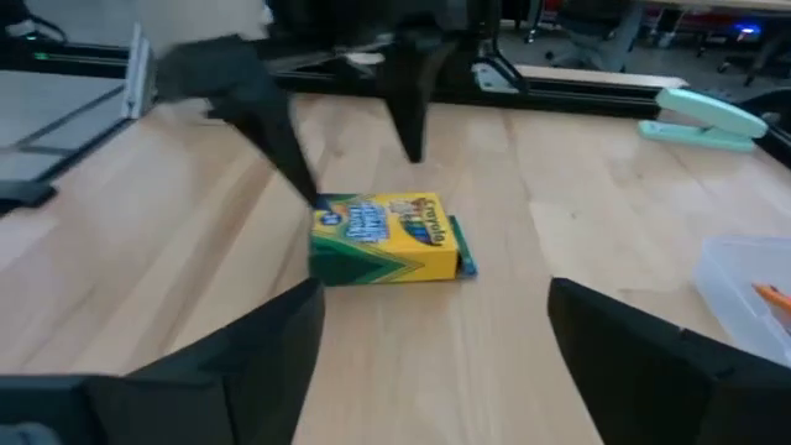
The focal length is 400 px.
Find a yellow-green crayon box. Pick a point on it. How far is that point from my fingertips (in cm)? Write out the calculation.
Where the fingertips would meet: at (436, 292), depth ≈ 10.9 cm
Yellow-green crayon box: at (383, 240), depth ≈ 26.3 cm
Forward = object depth - fingertip depth = 26.3 - 10.9 = 15.4 cm
Right of the fingertips ≈ -1.9 cm
Down from the fingertips ≈ -0.8 cm
Straight-line distance = sqrt(forward^2 + right^2 + down^2) = sqrt(15.4^2 + (-1.9)^2 + (-0.8)^2) = 15.5 cm
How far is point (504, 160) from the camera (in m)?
0.411
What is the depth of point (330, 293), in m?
0.263
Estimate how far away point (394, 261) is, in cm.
26.1
